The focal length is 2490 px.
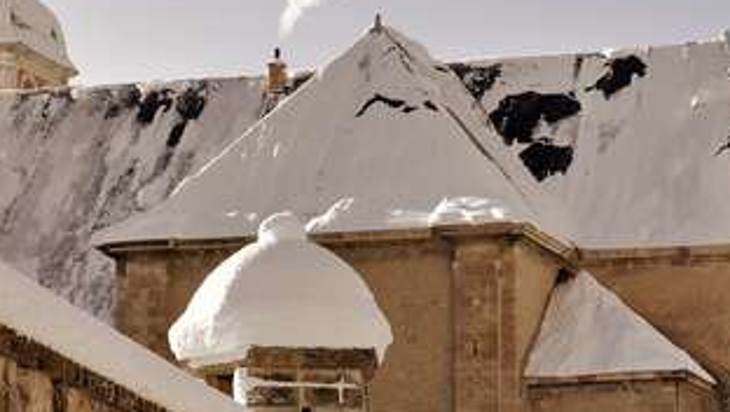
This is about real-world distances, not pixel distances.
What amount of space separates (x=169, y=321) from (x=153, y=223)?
1452 millimetres

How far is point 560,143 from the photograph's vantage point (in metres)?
38.3

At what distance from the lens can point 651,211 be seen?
1438 inches

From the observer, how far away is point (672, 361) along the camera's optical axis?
33.5m

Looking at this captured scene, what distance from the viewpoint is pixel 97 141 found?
4181cm

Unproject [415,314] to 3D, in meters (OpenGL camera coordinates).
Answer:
(0.68, -1.46, -33.35)

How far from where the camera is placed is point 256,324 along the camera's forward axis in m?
12.7

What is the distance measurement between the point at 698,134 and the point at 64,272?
10450 millimetres

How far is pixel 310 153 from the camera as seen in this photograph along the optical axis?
116ft

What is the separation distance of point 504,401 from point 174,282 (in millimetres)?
5003

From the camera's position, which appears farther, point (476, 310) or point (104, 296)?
point (104, 296)

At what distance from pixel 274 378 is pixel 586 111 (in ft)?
86.4

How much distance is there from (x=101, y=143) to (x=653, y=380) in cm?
1213

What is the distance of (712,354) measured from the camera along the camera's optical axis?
3551 centimetres

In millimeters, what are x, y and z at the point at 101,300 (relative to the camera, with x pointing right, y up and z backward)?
(-4164, -1498, -39298)

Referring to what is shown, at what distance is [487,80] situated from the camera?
39021 mm

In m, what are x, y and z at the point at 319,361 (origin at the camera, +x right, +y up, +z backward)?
(-0.24, -0.81, -12.86)

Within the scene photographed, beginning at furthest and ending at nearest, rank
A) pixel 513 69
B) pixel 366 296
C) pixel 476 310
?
pixel 513 69
pixel 476 310
pixel 366 296

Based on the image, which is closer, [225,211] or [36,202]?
[225,211]

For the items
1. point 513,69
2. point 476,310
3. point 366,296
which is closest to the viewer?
point 366,296

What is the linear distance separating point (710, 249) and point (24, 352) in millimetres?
28564

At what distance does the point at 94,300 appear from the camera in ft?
129

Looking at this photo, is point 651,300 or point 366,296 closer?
point 366,296
